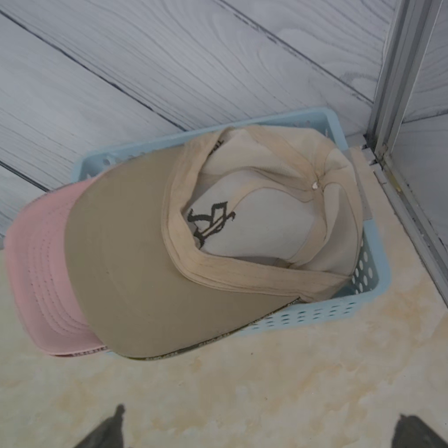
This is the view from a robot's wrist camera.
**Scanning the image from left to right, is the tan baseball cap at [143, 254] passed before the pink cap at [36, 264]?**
no

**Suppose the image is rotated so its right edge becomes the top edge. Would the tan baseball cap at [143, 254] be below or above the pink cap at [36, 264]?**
above

